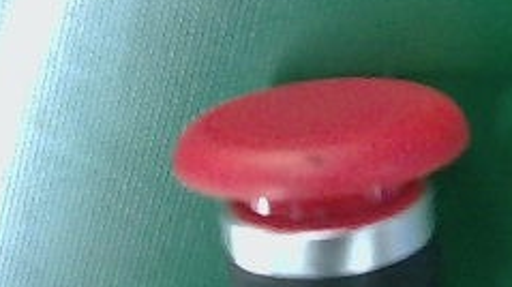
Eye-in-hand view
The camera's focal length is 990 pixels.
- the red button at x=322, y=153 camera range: 0.122 m
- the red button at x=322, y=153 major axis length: 0.038 m
